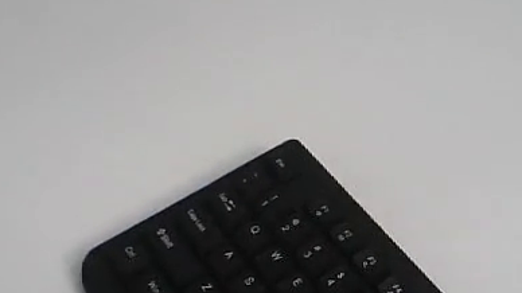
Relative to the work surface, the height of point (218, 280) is 1.7 centimetres.
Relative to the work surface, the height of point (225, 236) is 1.8 centimetres.
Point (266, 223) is 1.9 centimetres above the work surface.
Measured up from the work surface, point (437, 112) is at 0.0 centimetres.
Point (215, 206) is 2.0 centimetres above the work surface.
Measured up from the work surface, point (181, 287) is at 1.6 centimetres.
